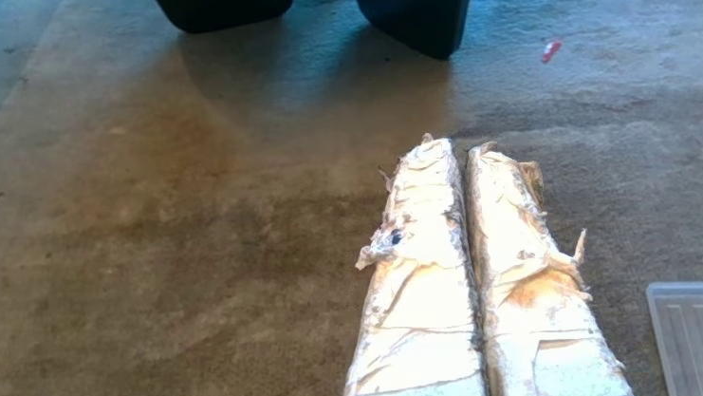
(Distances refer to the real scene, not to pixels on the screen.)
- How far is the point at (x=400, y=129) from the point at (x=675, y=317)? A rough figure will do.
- 50 centimeters
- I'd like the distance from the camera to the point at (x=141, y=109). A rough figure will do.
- 112 centimeters
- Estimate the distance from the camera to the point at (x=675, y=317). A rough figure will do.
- 74 centimeters
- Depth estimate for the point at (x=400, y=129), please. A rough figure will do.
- 101 centimeters
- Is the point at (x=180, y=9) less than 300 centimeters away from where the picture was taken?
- Yes
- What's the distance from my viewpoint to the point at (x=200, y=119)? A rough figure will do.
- 108 centimeters
